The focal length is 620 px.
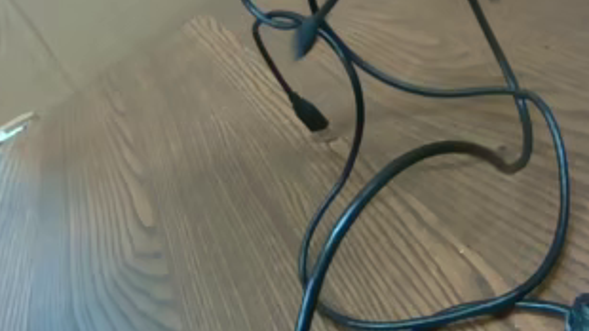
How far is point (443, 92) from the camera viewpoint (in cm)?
45.4

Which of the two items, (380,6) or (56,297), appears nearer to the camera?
(56,297)

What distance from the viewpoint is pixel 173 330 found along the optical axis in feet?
1.33

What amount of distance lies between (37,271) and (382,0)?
0.43 metres

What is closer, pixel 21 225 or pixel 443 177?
pixel 443 177

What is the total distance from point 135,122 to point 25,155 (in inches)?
7.71

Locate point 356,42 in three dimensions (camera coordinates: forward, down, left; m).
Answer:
(0.592, -0.119, -0.059)

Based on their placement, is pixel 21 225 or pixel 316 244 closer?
pixel 316 244

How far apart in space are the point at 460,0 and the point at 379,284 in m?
0.32

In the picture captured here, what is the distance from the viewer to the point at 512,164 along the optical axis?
373mm

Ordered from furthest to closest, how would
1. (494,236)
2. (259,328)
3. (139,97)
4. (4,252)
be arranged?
(139,97)
(4,252)
(259,328)
(494,236)

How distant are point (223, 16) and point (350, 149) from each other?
45.8cm

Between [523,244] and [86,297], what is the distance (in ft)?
1.05

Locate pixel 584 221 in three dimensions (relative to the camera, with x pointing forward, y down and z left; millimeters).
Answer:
(321, 27, -146)

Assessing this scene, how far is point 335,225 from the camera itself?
14.96 inches

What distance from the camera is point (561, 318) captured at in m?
0.29

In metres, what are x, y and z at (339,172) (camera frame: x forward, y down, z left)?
(0.447, 0.004, -0.031)

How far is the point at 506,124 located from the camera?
0.40 meters

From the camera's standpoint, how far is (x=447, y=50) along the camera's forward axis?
1.651 ft

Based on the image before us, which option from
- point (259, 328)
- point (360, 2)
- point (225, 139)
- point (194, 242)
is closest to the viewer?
point (259, 328)

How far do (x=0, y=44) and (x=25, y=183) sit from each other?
0.811 ft

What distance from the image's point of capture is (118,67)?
0.90 meters

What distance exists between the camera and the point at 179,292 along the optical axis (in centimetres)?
42.9
